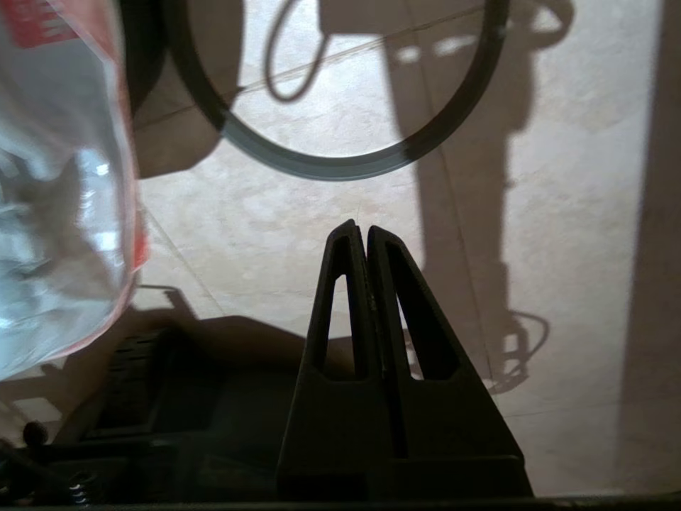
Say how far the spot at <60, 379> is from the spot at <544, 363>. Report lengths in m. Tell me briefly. I get 0.724 m.
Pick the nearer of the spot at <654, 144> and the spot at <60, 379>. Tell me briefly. It's the spot at <654, 144>.
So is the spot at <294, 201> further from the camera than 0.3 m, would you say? Yes
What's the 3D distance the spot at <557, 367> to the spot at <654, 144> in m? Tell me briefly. They're about 0.342 m apart.
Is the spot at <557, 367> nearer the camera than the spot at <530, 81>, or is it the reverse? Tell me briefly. It's the spot at <530, 81>.
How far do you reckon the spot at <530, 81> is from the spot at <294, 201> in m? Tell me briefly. 0.241 m
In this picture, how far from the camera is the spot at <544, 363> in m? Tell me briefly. About 0.635 m.
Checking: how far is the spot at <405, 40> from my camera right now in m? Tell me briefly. About 0.363 m from the camera.
